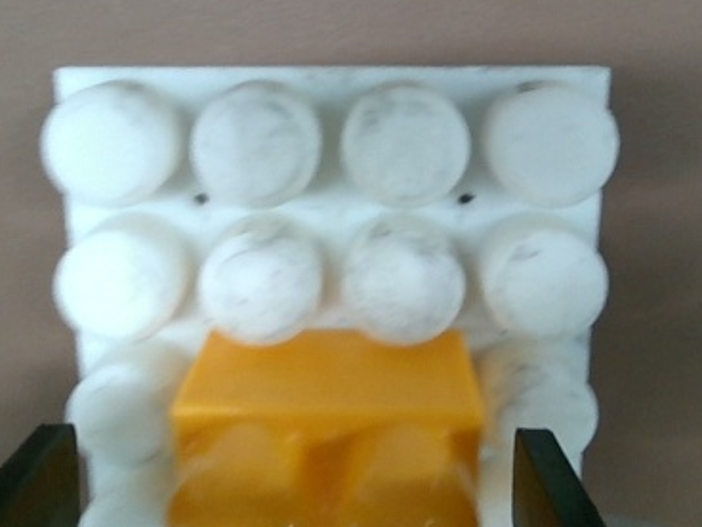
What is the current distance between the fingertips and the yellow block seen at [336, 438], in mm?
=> Roughly 24mm.
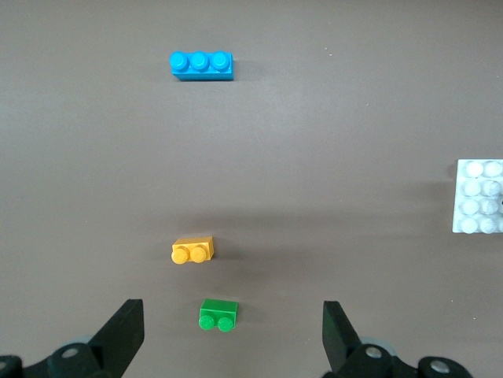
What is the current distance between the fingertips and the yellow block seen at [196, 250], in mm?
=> Roughly 343mm.
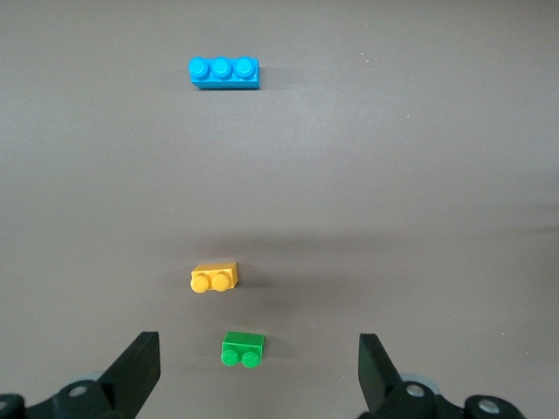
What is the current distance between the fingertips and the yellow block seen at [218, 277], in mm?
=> Roughly 343mm.
